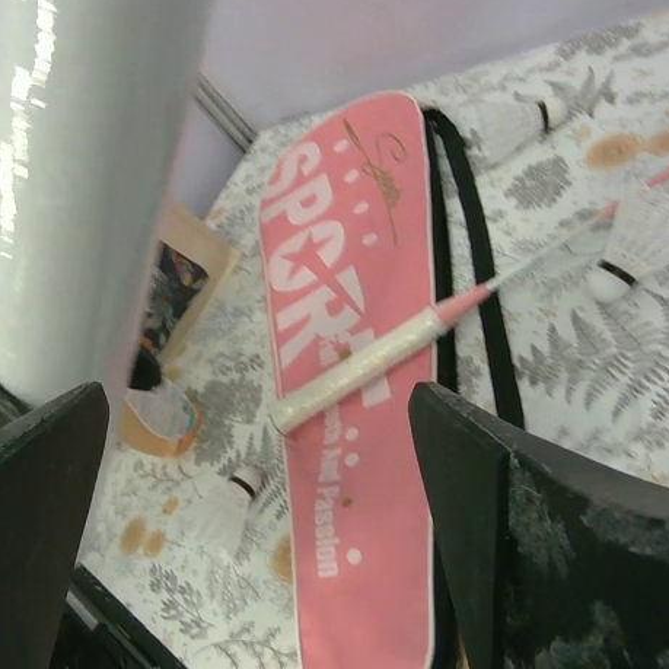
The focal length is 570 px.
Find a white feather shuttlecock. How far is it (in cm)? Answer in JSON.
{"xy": [660, 228], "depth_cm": 36.5}
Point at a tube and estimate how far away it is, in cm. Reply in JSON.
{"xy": [95, 50], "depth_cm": 15.0}
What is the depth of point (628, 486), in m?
0.080
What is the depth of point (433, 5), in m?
0.648
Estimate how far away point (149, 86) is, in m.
0.160
